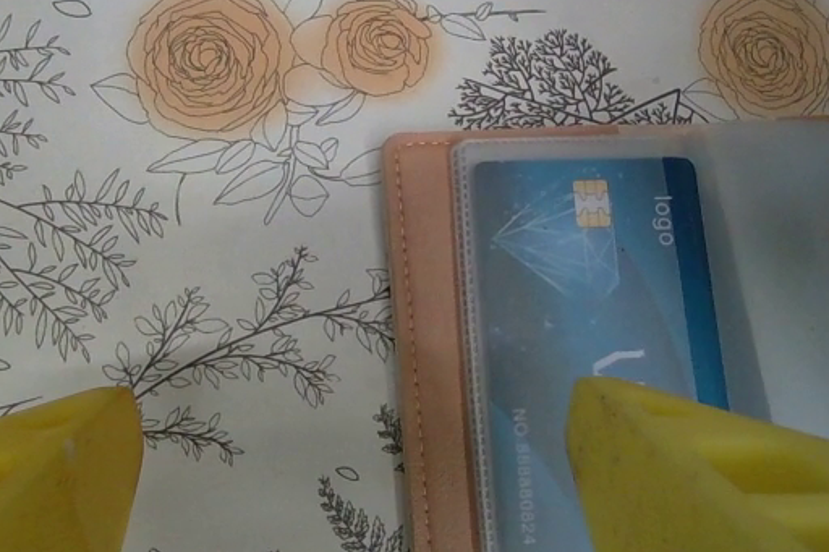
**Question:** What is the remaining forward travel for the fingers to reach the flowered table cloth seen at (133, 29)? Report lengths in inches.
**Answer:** 3.4 in

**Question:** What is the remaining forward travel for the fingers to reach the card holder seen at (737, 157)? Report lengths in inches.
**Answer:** 2.7 in

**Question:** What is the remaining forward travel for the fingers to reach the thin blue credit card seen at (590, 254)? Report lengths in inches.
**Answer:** 2.1 in

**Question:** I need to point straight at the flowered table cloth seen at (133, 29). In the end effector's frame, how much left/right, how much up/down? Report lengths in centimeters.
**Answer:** left 5.3 cm, up 3.8 cm

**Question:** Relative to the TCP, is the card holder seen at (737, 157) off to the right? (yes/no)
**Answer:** yes

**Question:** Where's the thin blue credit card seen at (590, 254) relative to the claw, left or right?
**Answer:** right

